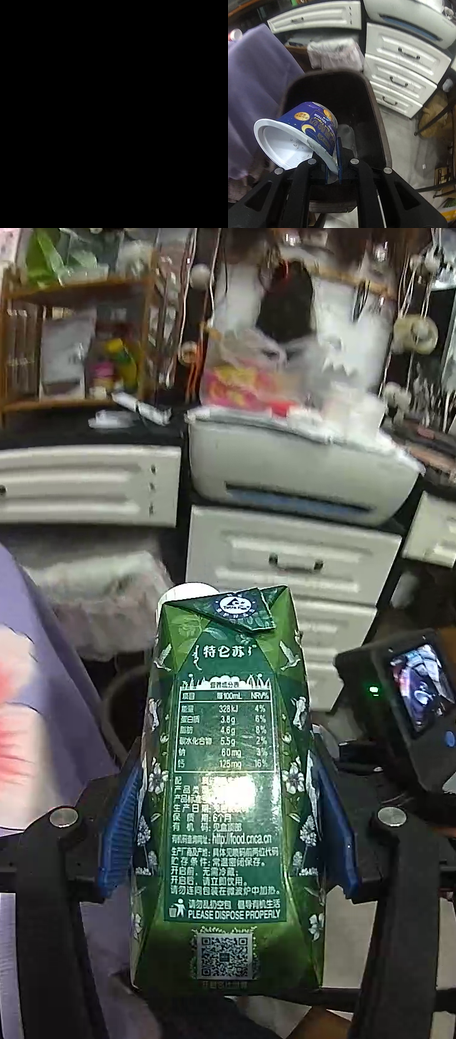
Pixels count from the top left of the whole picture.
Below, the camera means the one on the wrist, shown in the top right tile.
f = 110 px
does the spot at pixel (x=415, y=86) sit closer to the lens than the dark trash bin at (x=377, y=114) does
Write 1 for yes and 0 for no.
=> 0
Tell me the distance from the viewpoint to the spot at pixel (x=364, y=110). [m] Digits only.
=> 0.273
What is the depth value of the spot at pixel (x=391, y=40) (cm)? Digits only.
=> 36.4
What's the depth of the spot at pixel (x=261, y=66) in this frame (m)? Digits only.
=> 0.175
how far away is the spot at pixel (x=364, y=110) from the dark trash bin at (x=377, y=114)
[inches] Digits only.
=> 3.0
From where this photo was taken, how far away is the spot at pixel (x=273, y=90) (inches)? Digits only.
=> 9.3
